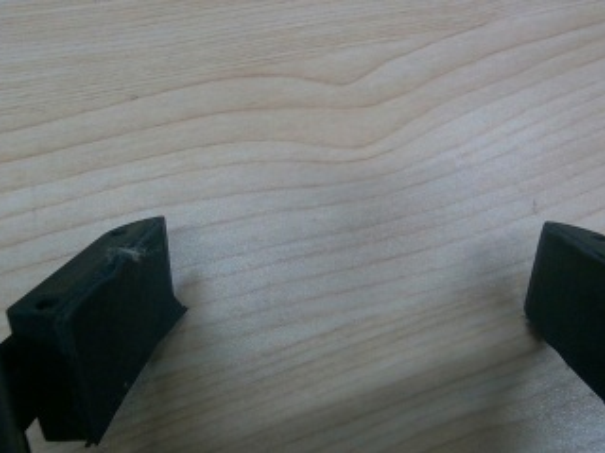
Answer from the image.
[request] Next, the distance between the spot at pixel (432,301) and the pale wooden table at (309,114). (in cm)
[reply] ~6.6 cm.
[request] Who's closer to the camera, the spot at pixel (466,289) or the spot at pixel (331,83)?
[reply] The spot at pixel (466,289).
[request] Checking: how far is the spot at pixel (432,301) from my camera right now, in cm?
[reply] ~10.0 cm.
